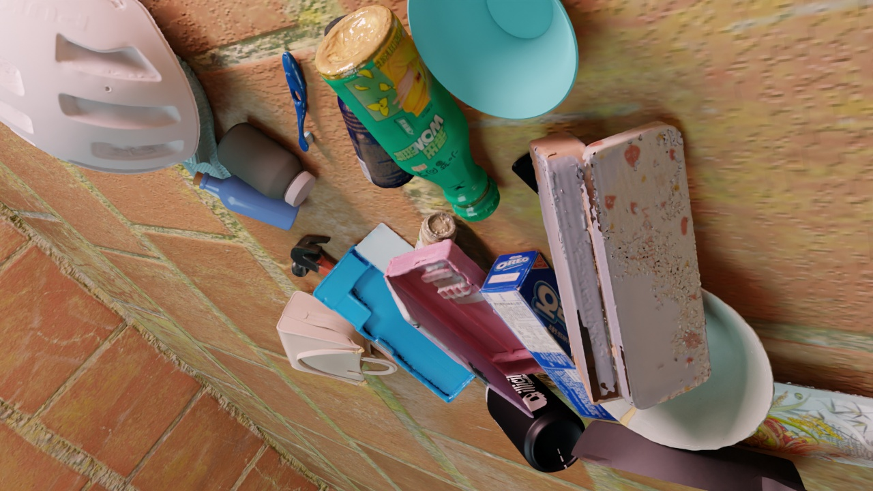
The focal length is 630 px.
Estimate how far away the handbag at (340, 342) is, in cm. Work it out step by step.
Opposite edges: (291, 295), (396, 371)
Real size ≈ 22.5 cm
Apparent size = √((396 - 291)² + (371 - 295)²) = 130 px
Depth = focal length × real size / apparent size = 630 × 22.5 / 130 = 109.0 cm
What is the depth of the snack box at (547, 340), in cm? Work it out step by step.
Opposite edges: (493, 264), (615, 421)
Real size ≈ 21.4 cm
Apparent size = √((615 - 493)² + (421 - 264)²) = 199 px
Depth = focal length × real size / apparent size = 630 × 21.4 / 199 = 67.7 cm
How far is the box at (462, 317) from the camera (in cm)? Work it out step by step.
Opposite edges: (387, 266), (532, 412)
Real size ≈ 22.5 cm
Apparent size = √((532 - 387)² + (412 - 266)²) = 206 px
Depth = focal length × real size / apparent size = 630 × 22.5 / 206 = 68.8 cm
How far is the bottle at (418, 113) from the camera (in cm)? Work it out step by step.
Opposite edges: (340, 19), (481, 220)
Real size ≈ 19.9 cm
Apparent size = √((481 - 340)² + (220 - 19)²) = 246 px
Depth = focal length × real size / apparent size = 630 × 19.9 / 246 = 51.0 cm
